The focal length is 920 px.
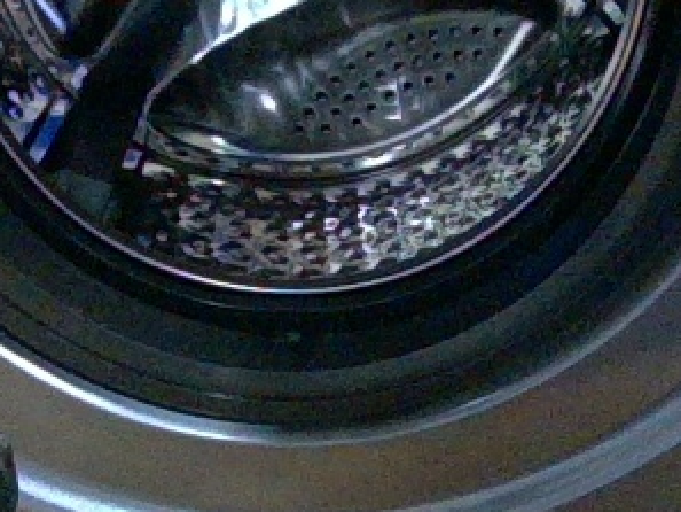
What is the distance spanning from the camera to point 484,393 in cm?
46.4

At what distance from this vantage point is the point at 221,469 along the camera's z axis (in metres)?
0.47

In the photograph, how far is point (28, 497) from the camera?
0.47 meters

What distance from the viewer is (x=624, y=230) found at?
426mm

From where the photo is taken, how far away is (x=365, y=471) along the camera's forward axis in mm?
478

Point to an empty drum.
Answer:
[340, 81]

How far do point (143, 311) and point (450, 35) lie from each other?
0.791 feet

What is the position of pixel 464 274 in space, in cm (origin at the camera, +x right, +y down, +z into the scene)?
(6.5, 1.0, 49.1)

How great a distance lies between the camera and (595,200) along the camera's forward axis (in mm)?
439

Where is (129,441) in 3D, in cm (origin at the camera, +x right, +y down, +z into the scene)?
(-10.9, 9.6, 46.6)

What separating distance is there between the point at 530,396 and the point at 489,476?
58mm

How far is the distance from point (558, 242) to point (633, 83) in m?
0.08

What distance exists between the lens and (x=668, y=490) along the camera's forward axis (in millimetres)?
484

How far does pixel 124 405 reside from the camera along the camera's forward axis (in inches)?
18.16

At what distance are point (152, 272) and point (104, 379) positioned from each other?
66 millimetres
